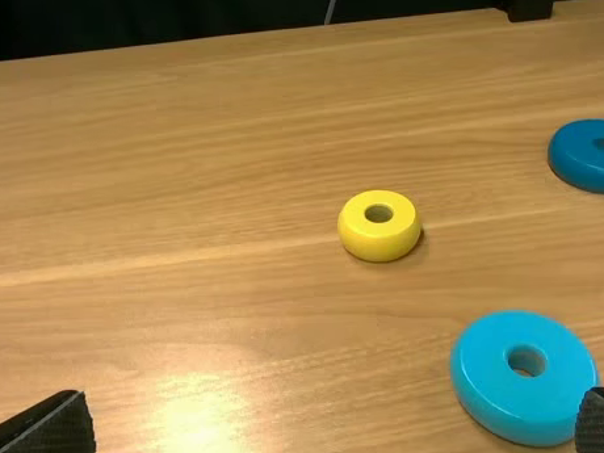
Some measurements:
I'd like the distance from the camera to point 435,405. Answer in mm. 223 millimeters.
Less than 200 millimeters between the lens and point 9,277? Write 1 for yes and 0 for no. 0
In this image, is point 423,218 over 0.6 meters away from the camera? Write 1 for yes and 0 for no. 0
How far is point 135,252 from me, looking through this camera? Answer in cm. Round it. 32 centimeters.
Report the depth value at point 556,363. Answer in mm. 211 millimeters.
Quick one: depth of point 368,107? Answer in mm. 430 millimeters.
